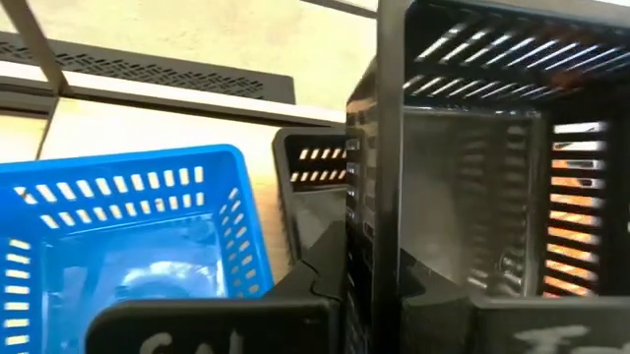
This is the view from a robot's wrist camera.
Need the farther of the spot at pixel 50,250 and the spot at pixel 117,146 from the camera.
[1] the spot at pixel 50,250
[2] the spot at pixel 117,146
2
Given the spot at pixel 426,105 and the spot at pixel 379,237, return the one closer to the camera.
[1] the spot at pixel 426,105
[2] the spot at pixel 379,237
2
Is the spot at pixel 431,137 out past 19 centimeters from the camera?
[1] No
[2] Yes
1
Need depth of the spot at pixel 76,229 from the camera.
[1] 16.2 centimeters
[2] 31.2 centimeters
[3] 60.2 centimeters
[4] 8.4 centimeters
1
